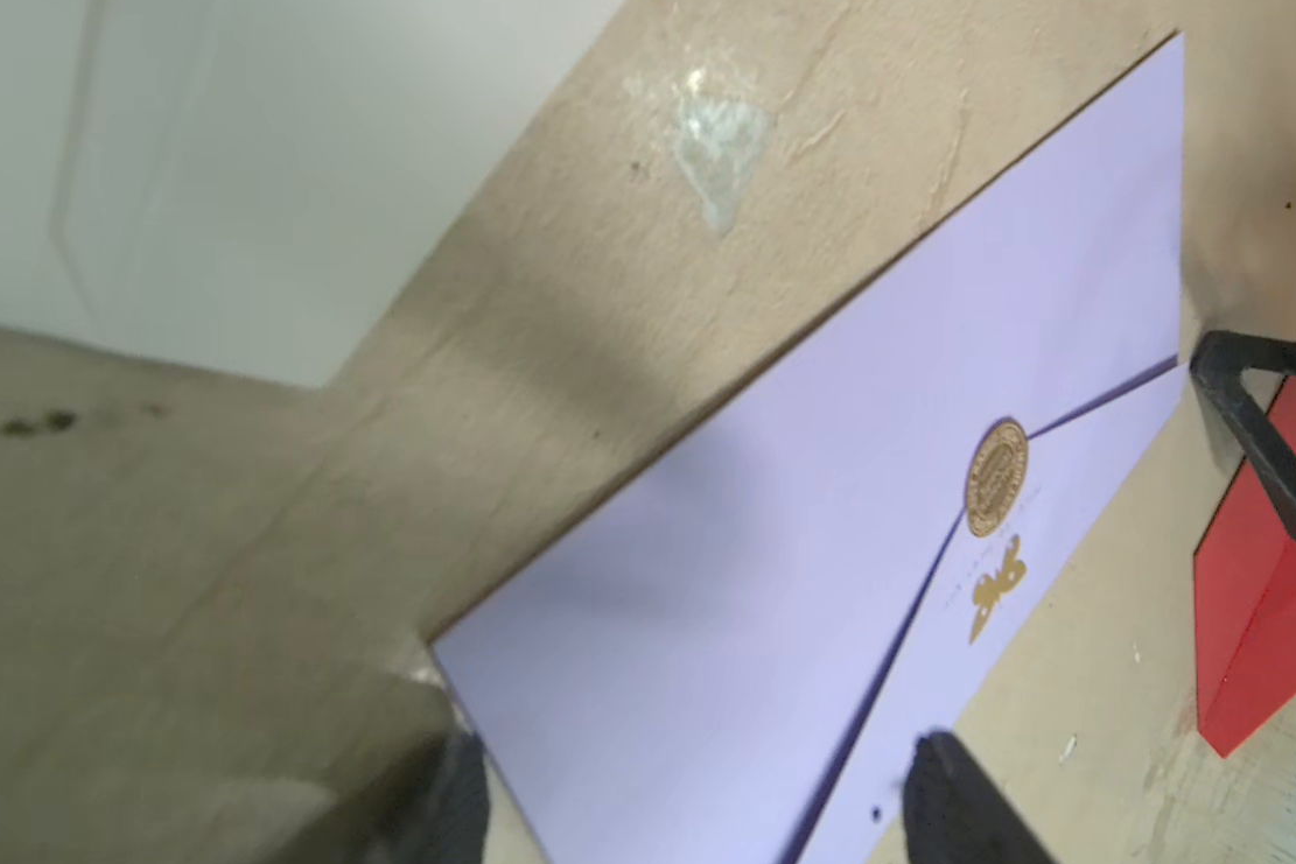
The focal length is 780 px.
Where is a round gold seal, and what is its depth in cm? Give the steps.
Pixel: (1001, 456)
Endpoints: (976, 534), (1014, 421)
Apparent span = √((1014 − 976)² + (534 − 421)²) = 119 px
True span ≈ 2.5 cm
Distance = focal length × true span / apparent span = 780 × 2.5 / 119 = 16.4 cm
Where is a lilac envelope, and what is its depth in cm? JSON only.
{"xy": [706, 675], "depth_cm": 12.2}
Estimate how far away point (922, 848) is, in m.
0.095
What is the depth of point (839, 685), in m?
0.147
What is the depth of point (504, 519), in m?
0.094
